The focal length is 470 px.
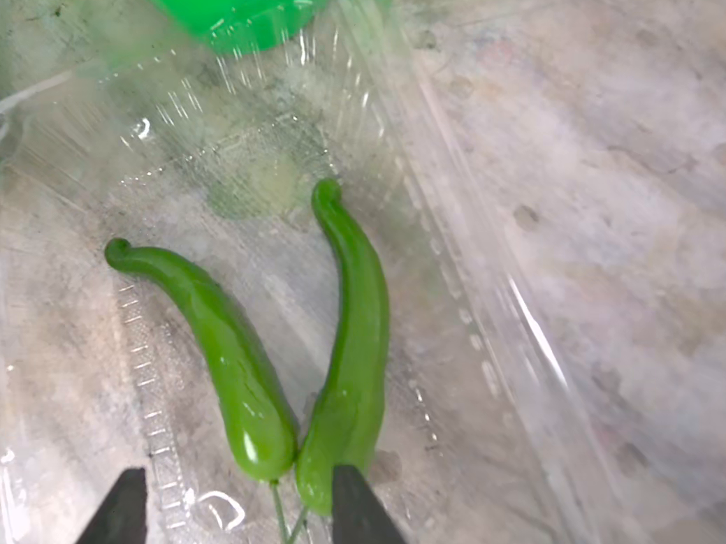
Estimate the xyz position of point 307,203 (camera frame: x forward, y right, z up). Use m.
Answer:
(0.181, -0.022, 0.025)

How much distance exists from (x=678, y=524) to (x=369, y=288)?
0.11 m

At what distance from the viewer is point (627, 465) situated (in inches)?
6.72

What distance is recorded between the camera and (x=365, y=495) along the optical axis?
0.294 ft

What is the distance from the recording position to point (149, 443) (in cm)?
16.1

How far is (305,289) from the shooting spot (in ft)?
0.57

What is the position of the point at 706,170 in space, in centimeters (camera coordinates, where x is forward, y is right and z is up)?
(18.9, 10.8, 3.3)

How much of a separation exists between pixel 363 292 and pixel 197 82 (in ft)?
0.38

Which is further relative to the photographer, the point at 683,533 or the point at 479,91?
the point at 479,91

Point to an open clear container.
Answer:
(489, 282)

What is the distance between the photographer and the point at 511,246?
0.595 feet

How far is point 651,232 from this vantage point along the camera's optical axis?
7.26 inches

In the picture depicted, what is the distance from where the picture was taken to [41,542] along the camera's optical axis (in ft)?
0.50

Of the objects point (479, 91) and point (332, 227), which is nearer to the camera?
point (332, 227)

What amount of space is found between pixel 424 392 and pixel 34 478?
0.14 metres

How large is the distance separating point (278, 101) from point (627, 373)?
148mm

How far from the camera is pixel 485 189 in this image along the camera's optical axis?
18.5cm
